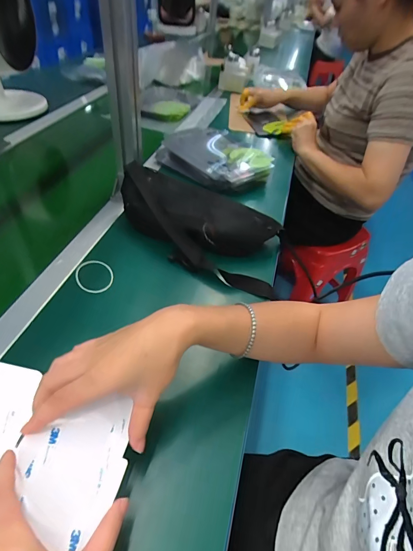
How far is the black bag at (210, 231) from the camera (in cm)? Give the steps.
Opposite edges: (123, 170), (278, 234)
Actual span ≈ 28.7 cm
Span in the image = √((278 − 123)² + (234 − 170)²) = 168 px
Focal length ≈ 320 px
Distance = focal length × actual span ÷ span in the image = 320 × 28.7 ÷ 168 = 54.7 cm
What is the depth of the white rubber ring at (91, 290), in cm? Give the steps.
Opposite edges: (74, 276), (113, 276)
Actual span ≈ 5.9 cm
Span in the image = 113 − 74 = 39 px
Distance = focal length × actual span ÷ span in the image = 320 × 5.9 ÷ 39 = 48.4 cm
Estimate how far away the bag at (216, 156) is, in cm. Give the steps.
Opposite edges: (162, 142), (273, 168)
Actual span ≈ 26.5 cm
Span in the image = √((273 − 162)² + (168 − 142)²) = 114 px
Distance = focal length × actual span ÷ span in the image = 320 × 26.5 ÷ 114 = 74.4 cm
